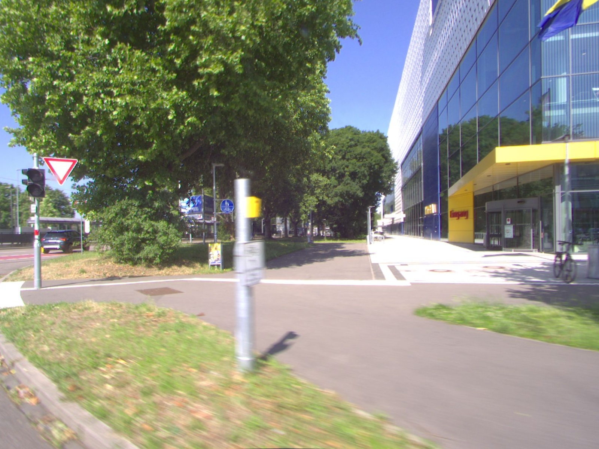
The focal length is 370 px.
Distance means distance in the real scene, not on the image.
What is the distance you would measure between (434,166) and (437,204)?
15.1 feet

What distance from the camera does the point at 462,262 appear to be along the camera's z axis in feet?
54.5

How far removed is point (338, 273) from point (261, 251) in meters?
10.1

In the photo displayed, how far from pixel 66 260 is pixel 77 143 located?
5822 mm

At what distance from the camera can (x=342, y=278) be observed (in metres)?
12.3

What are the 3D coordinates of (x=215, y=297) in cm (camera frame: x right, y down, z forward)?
(-196, 162, 836)

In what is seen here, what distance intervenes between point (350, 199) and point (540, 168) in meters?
36.3

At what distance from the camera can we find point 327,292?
940cm

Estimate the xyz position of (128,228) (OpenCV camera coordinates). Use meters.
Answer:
(-7.28, 0.17, 15.31)

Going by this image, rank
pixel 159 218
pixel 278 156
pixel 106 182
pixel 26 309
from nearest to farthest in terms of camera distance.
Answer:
pixel 26 309 → pixel 159 218 → pixel 106 182 → pixel 278 156

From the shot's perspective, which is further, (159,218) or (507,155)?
(507,155)

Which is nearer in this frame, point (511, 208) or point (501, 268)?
point (501, 268)

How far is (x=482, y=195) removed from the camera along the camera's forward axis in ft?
185

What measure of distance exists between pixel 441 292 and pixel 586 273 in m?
6.50

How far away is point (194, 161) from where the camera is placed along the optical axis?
19992mm

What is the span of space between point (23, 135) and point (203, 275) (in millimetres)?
7875

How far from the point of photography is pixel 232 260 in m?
20.1

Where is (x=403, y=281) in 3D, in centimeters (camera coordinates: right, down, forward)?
(311, 167, 1123)

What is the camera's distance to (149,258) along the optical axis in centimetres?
1479

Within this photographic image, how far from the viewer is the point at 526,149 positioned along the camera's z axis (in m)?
18.1

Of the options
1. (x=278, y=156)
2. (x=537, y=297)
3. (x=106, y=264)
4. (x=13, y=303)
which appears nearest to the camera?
(x=13, y=303)

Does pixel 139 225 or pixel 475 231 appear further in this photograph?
pixel 475 231

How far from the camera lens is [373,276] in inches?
494
